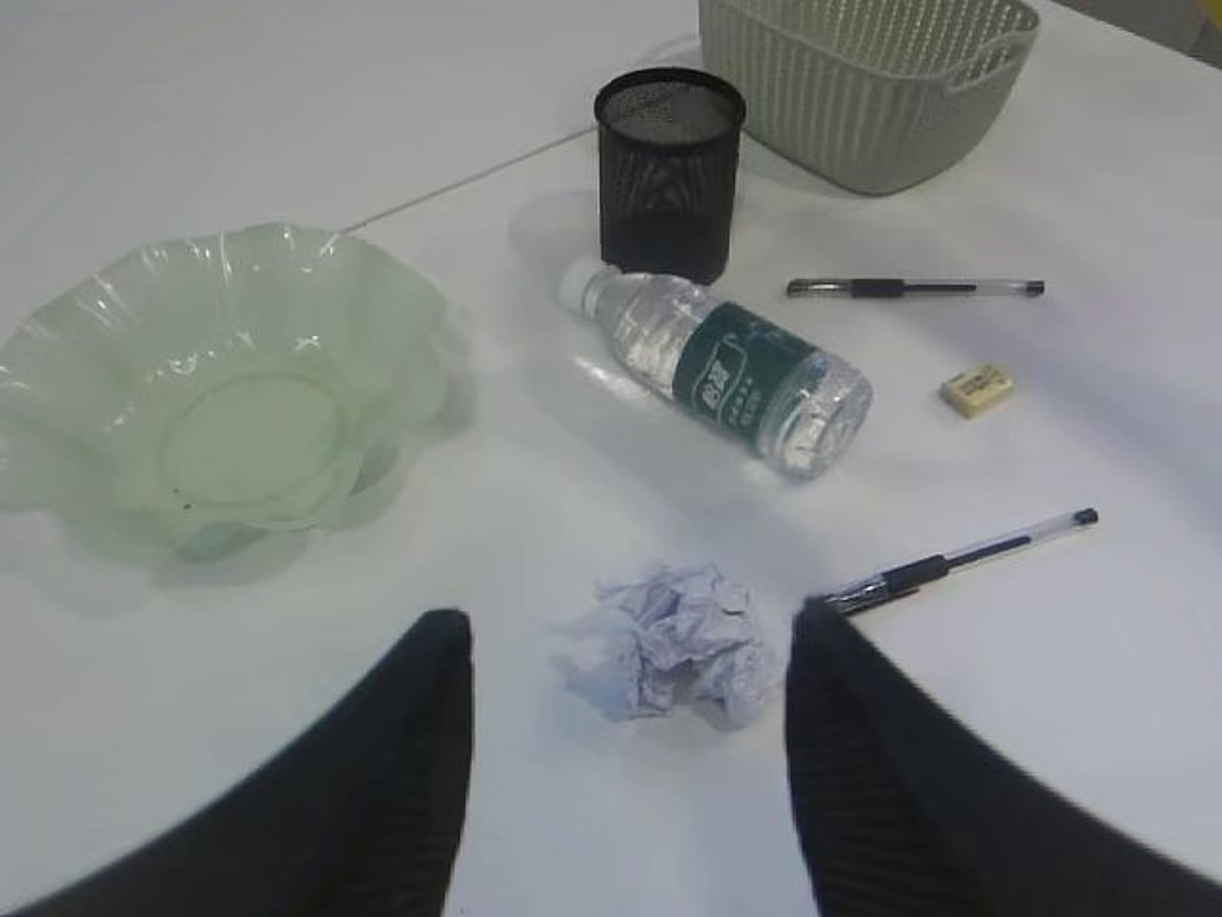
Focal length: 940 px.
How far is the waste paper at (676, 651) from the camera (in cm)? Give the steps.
True span ~ 5.6 cm
Edges: (622, 665), (759, 631)
Span in the image = sqrt((759 - 622)**2 + (665 - 631)**2) = 141 px
Depth = focal length * true span / span in the image = 940 * 5.6 / 141 = 37.3 cm
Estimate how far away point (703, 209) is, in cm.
52.5
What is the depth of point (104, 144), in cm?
67.7
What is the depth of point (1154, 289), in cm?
56.2
